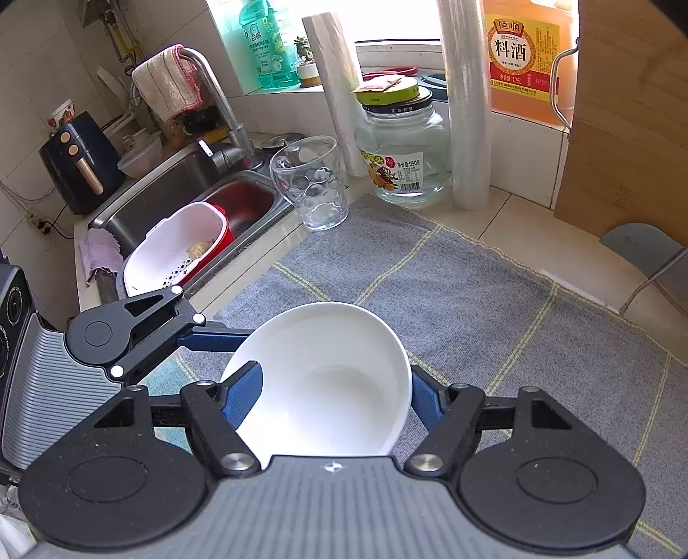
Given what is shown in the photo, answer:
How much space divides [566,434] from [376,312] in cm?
23.7

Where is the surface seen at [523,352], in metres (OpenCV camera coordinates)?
(0.156, 0.047, 0.230)

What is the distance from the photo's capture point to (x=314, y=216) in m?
0.37

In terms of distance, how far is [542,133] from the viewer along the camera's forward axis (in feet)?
0.86

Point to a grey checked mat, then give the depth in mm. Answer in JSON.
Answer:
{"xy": [452, 293], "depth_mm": 283}

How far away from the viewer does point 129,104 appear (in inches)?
36.33

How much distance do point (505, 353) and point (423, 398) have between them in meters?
0.17

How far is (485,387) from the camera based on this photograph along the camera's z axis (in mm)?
223

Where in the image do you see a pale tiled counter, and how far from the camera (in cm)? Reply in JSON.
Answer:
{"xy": [508, 214], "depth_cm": 33.0}

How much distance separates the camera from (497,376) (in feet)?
0.74

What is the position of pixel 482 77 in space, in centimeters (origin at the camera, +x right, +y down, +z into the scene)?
(13.9, -20.5, 22.6)

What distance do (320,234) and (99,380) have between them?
0.29 meters

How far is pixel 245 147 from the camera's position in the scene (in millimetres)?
528

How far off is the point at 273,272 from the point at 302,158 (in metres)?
0.14

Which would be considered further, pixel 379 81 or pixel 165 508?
pixel 379 81

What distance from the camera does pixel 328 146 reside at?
340mm

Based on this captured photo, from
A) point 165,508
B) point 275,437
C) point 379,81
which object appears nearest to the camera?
point 165,508

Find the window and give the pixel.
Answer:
[387,21]

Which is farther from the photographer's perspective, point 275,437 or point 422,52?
point 422,52

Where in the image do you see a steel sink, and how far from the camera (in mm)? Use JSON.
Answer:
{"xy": [171, 193], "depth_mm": 798}

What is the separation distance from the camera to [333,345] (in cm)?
16.1
